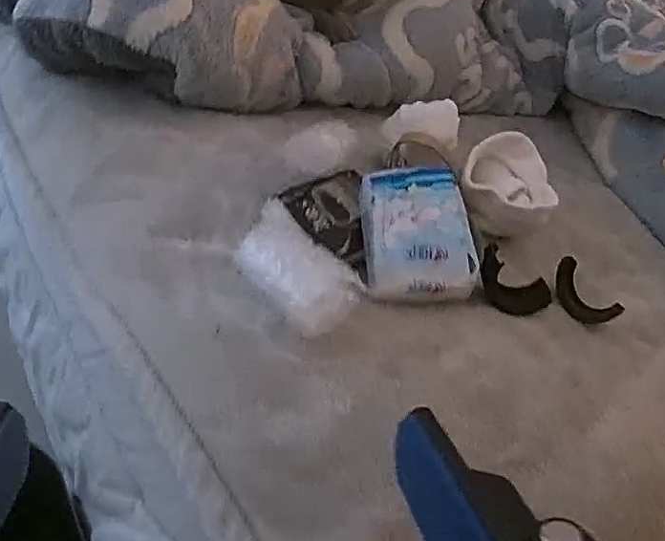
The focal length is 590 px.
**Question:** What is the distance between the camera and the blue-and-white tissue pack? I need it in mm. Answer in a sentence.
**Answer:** Seen from the camera, the blue-and-white tissue pack lies at a depth of 300 millimeters.

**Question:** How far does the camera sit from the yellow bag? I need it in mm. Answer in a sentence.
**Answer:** The camera can't see the yellow bag from here.

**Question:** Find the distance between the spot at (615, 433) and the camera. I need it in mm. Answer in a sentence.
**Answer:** In this image, the depth of the spot at (615, 433) is roughly 274 millimeters.

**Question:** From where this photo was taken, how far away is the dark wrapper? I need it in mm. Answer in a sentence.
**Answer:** The dark wrapper is at a depth of 309 millimeters.

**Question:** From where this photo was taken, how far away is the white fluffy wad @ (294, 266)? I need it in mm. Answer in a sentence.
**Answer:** The camera is separated from the white fluffy wad @ (294, 266) by 269 millimeters.

